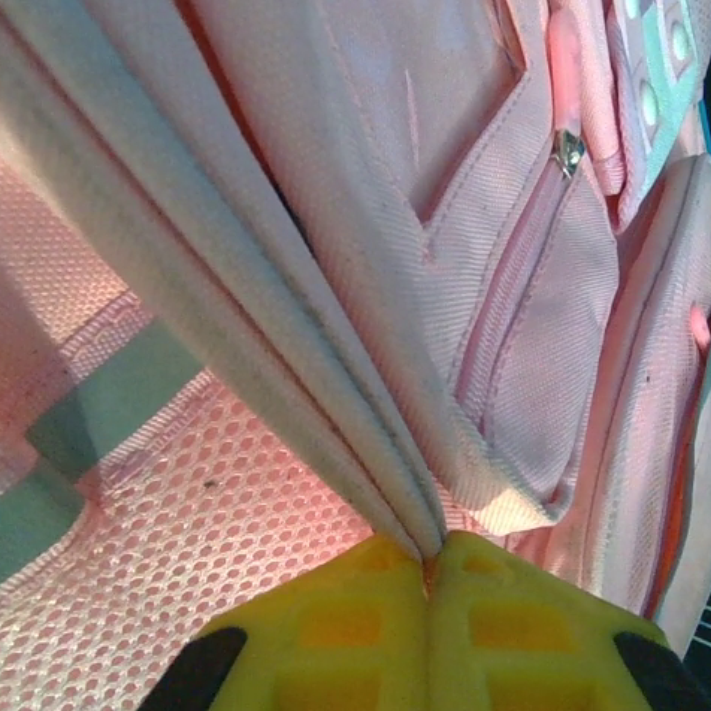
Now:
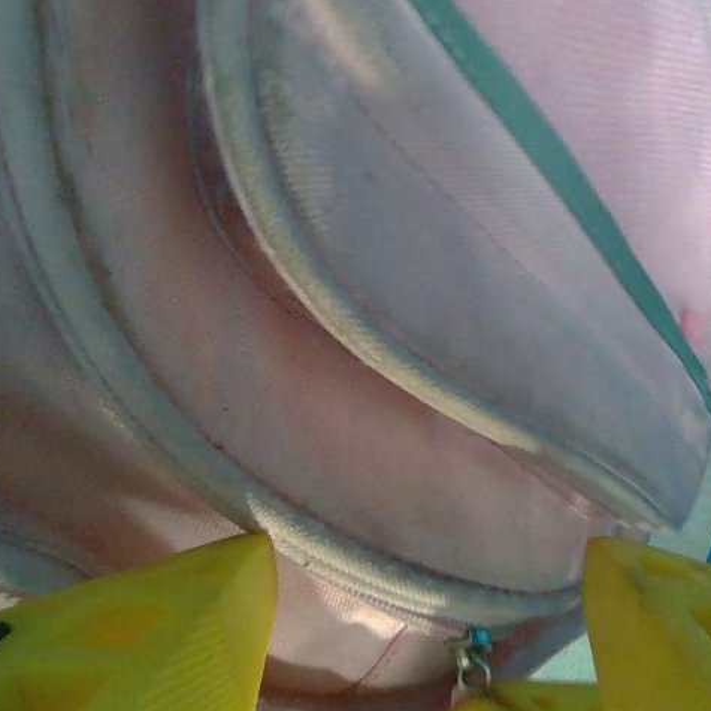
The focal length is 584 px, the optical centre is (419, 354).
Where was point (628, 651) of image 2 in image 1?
on the gripper
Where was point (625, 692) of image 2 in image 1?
on the gripper
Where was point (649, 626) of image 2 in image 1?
on the gripper
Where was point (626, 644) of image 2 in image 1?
on the gripper
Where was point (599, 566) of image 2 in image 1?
on the gripper
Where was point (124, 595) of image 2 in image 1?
on the gripper
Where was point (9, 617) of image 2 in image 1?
on the gripper
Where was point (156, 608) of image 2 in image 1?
on the gripper
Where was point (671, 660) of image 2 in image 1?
on the gripper
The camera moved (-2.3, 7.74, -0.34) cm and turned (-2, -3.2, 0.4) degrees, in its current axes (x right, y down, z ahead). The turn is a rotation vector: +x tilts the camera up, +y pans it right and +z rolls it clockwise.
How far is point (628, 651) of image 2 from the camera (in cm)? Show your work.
Match in image 1: it moves with the camera, so can't triangulate
Depth by eye ≈ 7.5 cm
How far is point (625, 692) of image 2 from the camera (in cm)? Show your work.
Match in image 1: it moves with the camera, so can't triangulate
Depth by eye ≈ 7.5 cm
